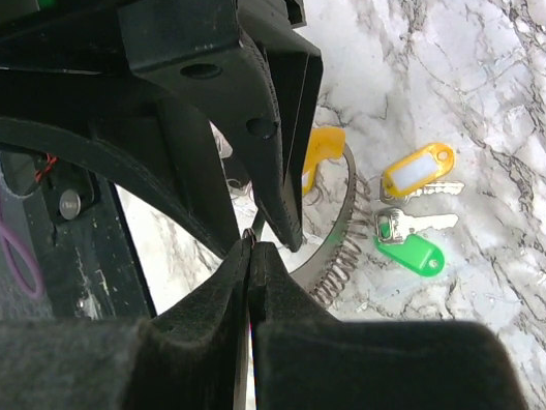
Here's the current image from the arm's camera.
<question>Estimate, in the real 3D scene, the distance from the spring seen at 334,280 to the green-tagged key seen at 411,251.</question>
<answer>2.4 in</answer>
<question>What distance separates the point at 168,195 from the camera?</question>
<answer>5.4 in</answer>
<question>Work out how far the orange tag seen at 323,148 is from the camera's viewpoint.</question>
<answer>11.2 in</answer>
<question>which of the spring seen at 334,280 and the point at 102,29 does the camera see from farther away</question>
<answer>The spring seen at 334,280</answer>
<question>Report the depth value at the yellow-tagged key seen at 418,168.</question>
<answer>10.3 in</answer>
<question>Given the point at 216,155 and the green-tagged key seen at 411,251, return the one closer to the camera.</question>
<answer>The point at 216,155</answer>
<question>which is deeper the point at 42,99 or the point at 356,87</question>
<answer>The point at 356,87</answer>
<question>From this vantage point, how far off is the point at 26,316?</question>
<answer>17.5 in</answer>
